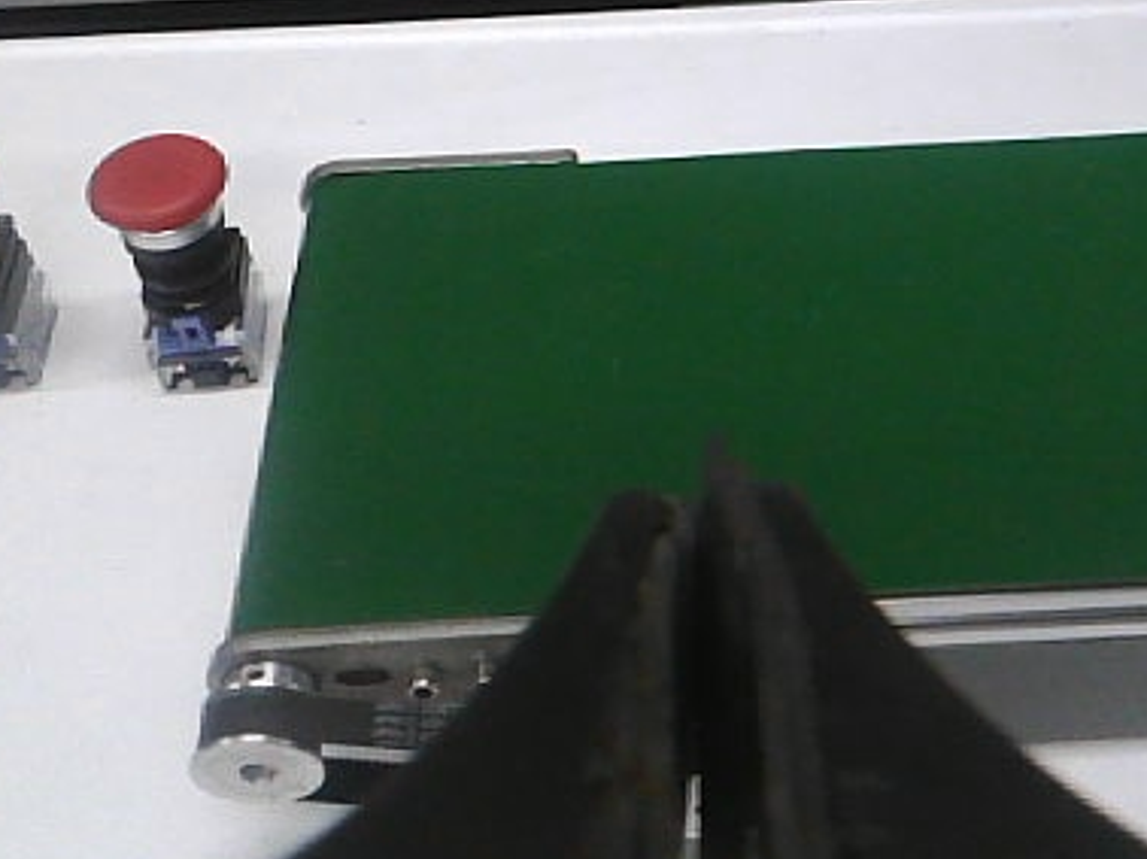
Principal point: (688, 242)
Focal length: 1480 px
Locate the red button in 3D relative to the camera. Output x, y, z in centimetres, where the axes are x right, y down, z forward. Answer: (-14.9, -1.7, 42.3)
